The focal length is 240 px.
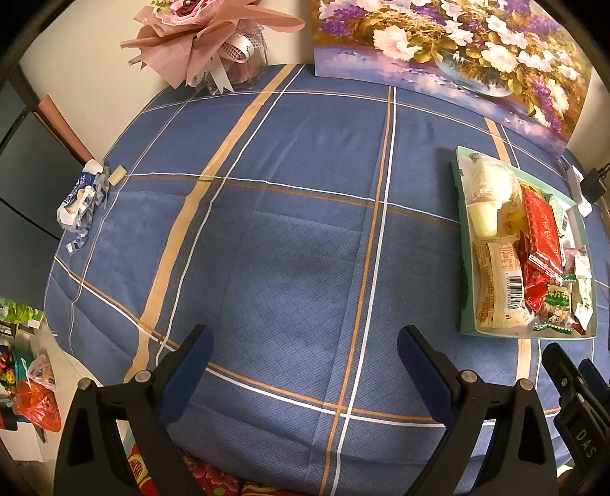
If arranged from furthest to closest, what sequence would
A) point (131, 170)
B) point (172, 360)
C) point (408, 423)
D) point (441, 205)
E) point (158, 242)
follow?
point (131, 170), point (158, 242), point (441, 205), point (408, 423), point (172, 360)

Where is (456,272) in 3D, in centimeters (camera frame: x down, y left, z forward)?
(1.1, -15.7, 20.5)

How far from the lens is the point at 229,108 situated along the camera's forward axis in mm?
348

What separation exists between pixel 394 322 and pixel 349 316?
4.3cm

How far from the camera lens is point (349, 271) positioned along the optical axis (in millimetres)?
220

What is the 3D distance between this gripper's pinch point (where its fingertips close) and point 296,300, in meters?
0.085

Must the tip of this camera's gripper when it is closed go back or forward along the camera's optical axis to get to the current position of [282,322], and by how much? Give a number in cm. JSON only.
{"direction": "forward", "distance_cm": 7.9}

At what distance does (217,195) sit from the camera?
0.272 m

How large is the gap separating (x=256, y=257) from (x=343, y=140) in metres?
0.195

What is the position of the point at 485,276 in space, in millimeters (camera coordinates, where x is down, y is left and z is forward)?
(13, -173, 173)

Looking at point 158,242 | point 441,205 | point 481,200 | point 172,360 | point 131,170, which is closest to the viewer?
point 172,360

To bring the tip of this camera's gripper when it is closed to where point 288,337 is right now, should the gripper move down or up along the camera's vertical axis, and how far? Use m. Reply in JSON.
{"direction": "down", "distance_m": 0.033}

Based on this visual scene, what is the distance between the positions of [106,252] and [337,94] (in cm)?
46.3

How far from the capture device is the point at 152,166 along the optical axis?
31.9cm

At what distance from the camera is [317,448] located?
0.164 m

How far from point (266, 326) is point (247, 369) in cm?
4.6

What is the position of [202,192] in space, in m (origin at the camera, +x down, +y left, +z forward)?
(-0.090, 0.133, 0.277)

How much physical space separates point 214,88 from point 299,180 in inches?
13.66

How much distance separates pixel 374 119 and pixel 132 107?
65.9 centimetres

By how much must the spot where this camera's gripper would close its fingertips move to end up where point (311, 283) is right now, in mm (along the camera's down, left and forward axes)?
(-14, -7, 89)

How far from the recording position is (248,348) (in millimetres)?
204

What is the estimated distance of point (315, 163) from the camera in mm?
272

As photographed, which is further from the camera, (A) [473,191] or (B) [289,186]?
(B) [289,186]

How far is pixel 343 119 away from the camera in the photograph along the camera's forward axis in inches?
11.79

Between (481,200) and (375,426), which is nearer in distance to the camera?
(375,426)

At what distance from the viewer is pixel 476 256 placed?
189 mm

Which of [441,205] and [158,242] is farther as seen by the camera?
[158,242]
